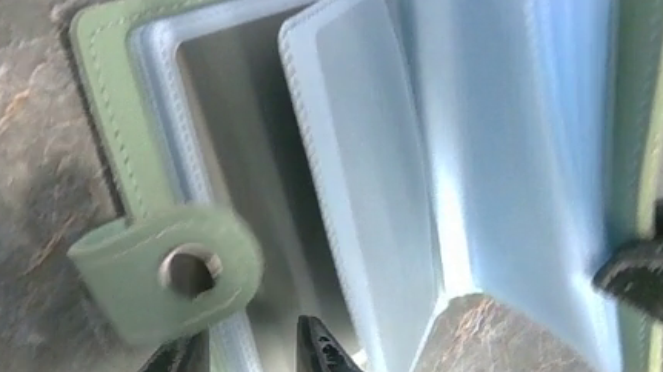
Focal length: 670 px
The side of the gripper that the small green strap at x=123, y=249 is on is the left.
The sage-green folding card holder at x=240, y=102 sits fourteen centimetres from the camera.
